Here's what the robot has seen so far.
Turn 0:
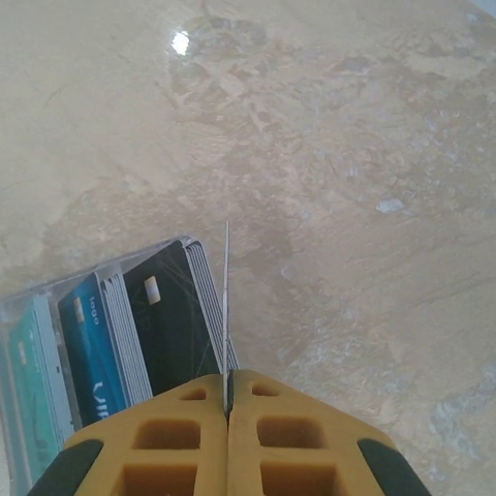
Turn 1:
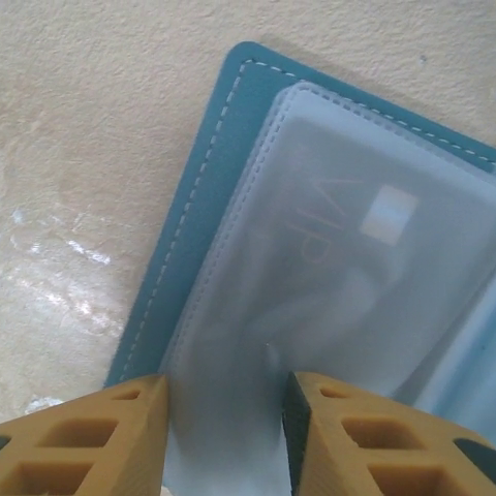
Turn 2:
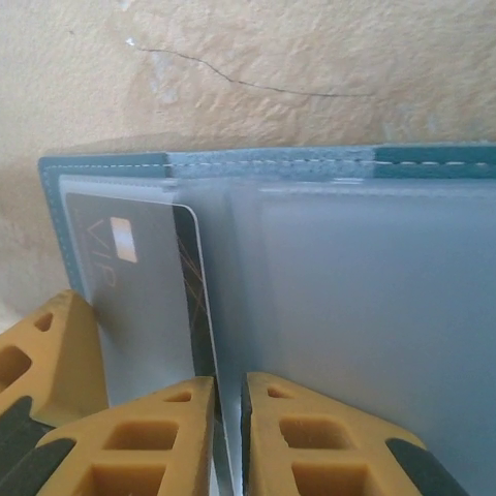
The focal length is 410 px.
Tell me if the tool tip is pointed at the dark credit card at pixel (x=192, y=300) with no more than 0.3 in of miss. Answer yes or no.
No.

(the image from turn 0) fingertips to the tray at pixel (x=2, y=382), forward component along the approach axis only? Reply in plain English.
Along the gripper's pointing direction, the tray at pixel (x=2, y=382) lies ahead of the fingertips by 3.2 in.

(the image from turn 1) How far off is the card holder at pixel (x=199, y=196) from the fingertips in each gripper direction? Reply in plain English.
Seen from the gripper's frame, the fingertips reach the card holder at pixel (x=199, y=196) by moving 0.3 in left, 1.6 in up and 0.6 in forward.

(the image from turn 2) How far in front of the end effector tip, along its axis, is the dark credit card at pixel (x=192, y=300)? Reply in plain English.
The axial distance from the jaws to the dark credit card at pixel (x=192, y=300) is 0.5 in.

